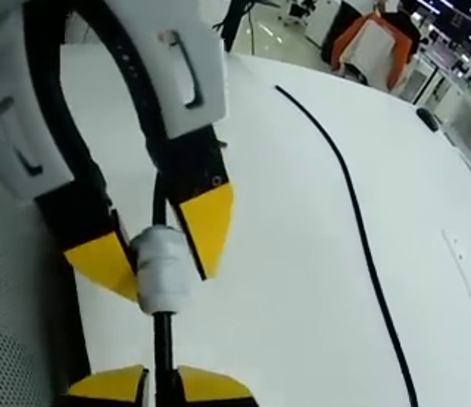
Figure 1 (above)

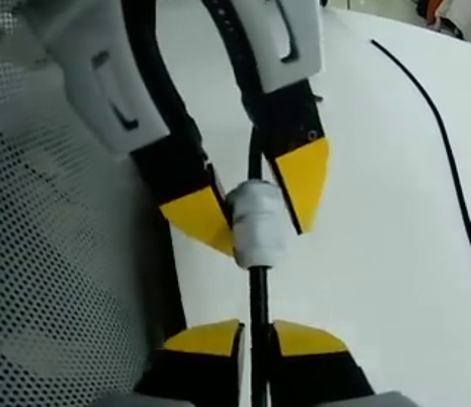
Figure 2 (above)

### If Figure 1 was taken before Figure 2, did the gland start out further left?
yes

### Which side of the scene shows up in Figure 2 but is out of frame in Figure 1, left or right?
left

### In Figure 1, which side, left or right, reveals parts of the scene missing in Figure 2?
right

